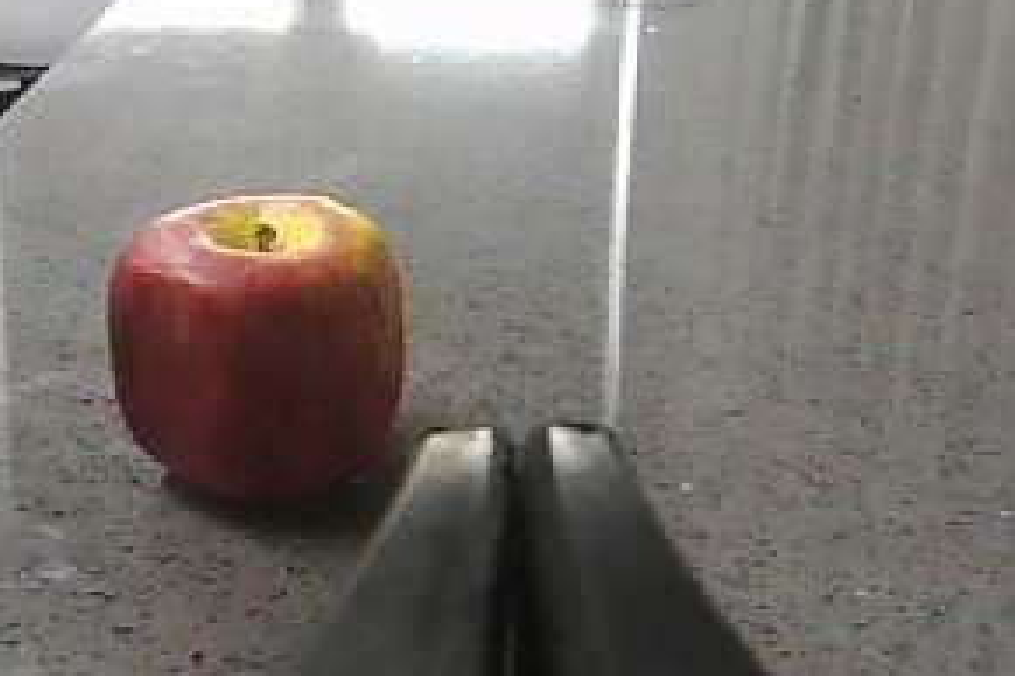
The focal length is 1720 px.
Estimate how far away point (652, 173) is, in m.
0.696
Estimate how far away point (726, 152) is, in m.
0.730
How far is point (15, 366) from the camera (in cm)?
49.3
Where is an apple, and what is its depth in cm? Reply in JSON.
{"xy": [257, 334], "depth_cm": 39.9}
